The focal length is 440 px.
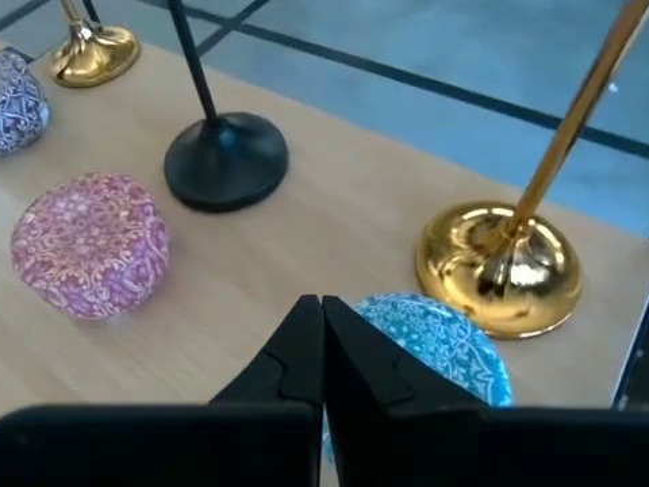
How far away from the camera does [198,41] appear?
1975mm

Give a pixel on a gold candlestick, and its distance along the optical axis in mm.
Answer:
(500, 264), 184 mm

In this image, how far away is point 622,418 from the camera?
0.038m

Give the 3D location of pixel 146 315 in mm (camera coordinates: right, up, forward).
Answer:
(-81, -33, 194)

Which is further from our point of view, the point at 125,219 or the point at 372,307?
the point at 125,219

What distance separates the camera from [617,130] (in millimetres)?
1551

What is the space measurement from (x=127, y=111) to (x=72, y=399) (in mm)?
180

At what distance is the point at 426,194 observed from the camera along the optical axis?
226 mm

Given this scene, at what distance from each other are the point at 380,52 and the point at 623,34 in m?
1.917

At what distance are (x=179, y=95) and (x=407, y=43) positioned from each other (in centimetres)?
182.2

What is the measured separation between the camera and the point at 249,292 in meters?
0.199

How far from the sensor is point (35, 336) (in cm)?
19.0

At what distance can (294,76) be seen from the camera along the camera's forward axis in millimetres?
1807

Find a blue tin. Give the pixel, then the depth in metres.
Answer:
(434,348), 0.145 metres

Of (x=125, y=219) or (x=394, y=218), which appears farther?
(x=394, y=218)

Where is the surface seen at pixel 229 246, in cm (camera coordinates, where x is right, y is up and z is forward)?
(-4.7, -0.2, 21.3)

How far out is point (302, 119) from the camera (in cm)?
25.9

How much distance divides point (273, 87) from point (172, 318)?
1720 mm

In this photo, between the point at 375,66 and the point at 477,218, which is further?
the point at 375,66
